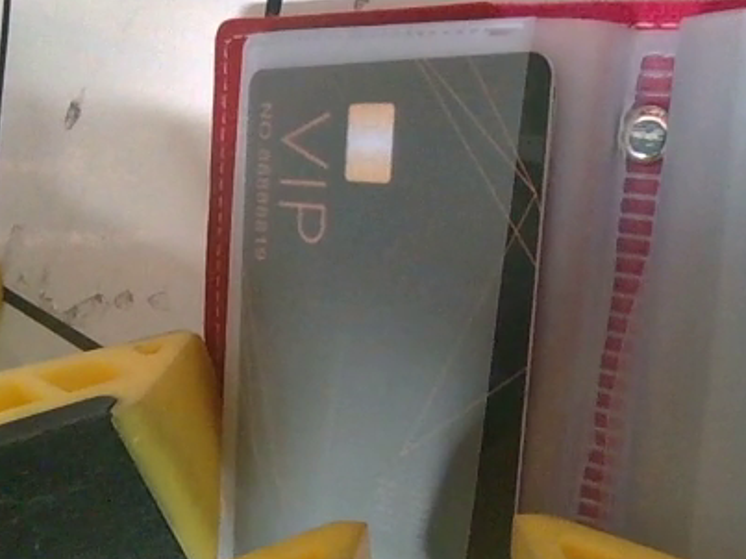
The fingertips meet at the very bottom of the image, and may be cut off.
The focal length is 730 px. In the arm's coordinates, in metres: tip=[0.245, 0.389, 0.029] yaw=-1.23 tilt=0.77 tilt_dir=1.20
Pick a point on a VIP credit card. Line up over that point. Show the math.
VIP credit card: pixel (387, 352)
Where the gripper would land: (467, 543)
Error right in the picture ≈ -0.011 m
Error up in the picture ≈ 0.025 m
Picture right, in the arm's axes = (cos(yaw), sin(yaw)) = (cos(-1.23), sin(-1.23)) = (0.334, -0.942)
Picture up, in the arm's axes = (-sin(yaw), cos(yaw)) = (0.942, 0.334)
Move = error right × picture right + error up × picture up = -0.011 × (0.334, -0.942) + 0.025 × (0.942, 0.334) = (0.020, 0.019) m
Target = tip + move = (0.245, 0.389) + (0.020, 0.019) = (0.265, 0.408) m
Length of the move = √(0.020² + 0.019²) = 0.028 m
Lined up before the move (within 0.02 m)? 0.028 ≥ 0.02, so no
